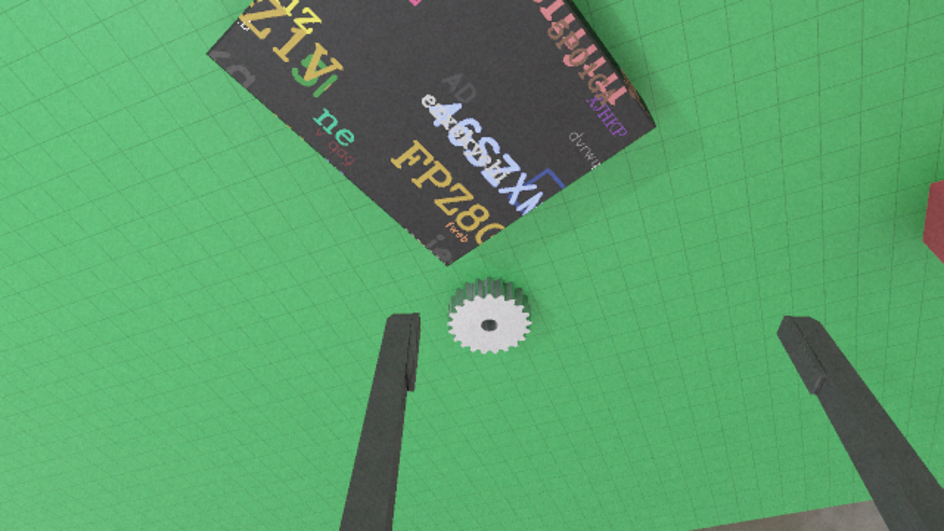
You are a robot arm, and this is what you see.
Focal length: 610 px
The axial distance from the jaws to the point at 686,345 is 14 cm.
The gripper's remaining advance to be level with the gear at 488,314 is 12 cm.
Along the tool axis, the box at 441,102 sits beyond the tool tip by 11 cm.
Compared with the jaws, the point at 56,192 is off to the left.
Compared with the jaws, the box at 441,102 is off to the left.
To bring the tool in line with the point at 868,158, nudge it right.
